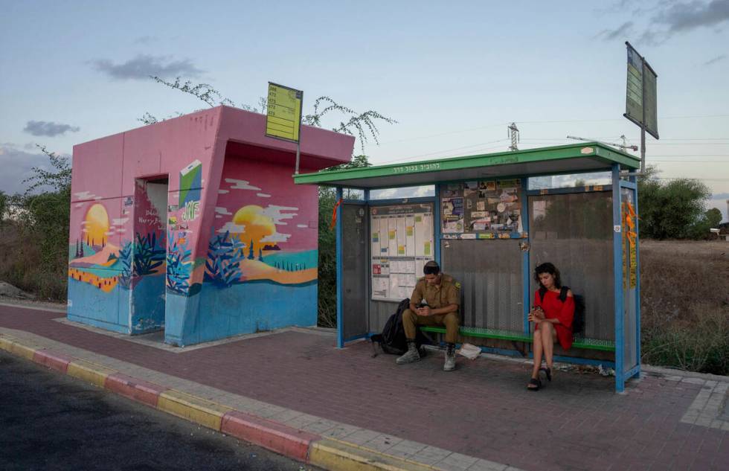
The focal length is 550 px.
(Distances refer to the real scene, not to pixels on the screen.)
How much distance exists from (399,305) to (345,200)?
1800 millimetres

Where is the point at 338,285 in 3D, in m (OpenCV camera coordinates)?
(-0.38, 0.75, 8.22)

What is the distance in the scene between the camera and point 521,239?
721 cm

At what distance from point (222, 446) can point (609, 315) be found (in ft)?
15.1

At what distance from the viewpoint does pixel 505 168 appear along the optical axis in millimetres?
6609

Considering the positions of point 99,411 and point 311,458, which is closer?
point 311,458

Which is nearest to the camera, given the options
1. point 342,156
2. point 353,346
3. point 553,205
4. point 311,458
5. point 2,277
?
point 311,458

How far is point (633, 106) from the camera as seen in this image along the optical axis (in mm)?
6840

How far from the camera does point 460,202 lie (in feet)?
25.5

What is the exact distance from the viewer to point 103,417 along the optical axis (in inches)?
225

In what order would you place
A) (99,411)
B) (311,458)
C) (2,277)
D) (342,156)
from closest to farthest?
(311,458) → (99,411) → (342,156) → (2,277)

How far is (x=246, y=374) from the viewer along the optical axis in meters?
6.91

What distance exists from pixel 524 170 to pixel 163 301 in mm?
6936

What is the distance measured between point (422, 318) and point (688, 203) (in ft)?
114

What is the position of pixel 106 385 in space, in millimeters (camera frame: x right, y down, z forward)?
(-3230, 1878, 6859)

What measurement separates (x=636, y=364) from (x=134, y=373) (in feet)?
20.0

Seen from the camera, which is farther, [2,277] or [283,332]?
[2,277]

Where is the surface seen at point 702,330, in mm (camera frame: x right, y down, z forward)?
(5746, 1618, 9328)

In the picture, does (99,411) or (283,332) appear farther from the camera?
(283,332)

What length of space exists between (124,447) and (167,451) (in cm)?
40

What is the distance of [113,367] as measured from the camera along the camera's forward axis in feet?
24.0

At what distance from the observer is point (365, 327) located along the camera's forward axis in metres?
8.74

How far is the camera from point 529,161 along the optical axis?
232 inches
